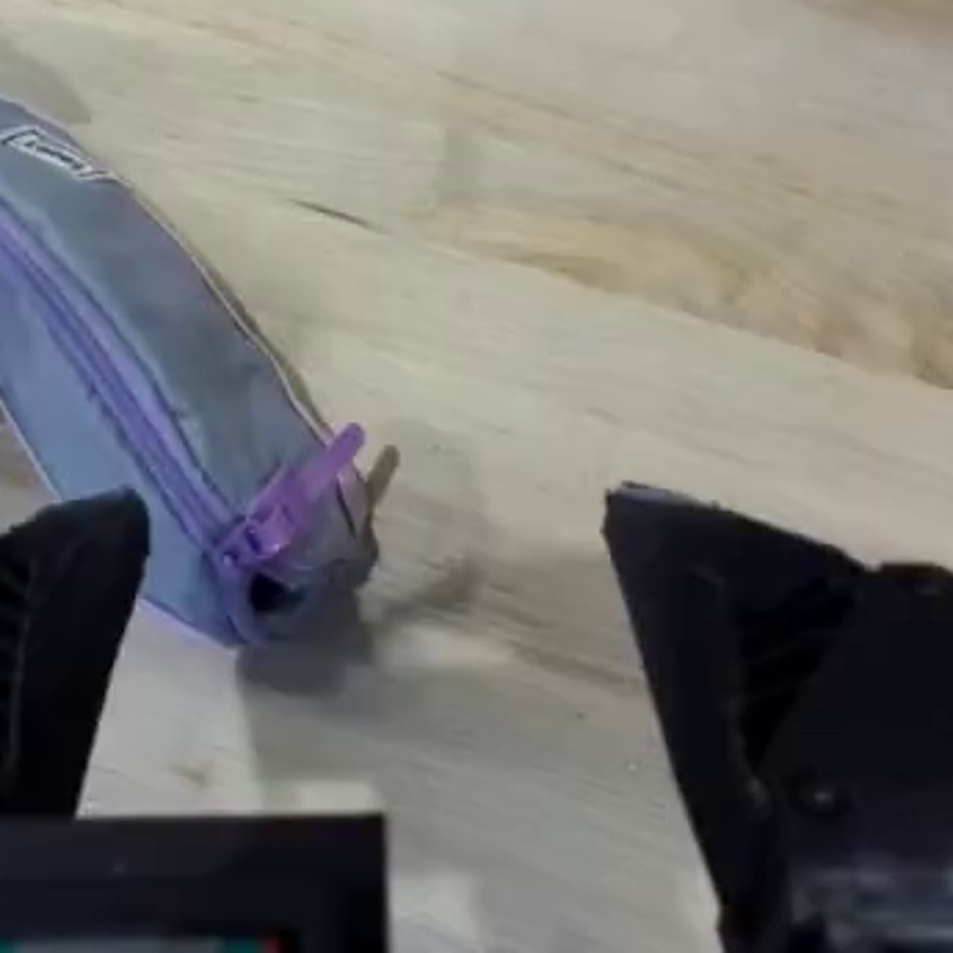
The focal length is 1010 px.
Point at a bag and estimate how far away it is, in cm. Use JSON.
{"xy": [156, 410], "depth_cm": 28.5}
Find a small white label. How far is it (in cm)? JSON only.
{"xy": [20, 139], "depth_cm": 32.5}
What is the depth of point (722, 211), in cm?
37.2
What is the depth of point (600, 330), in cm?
36.9
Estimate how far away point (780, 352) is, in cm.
36.2
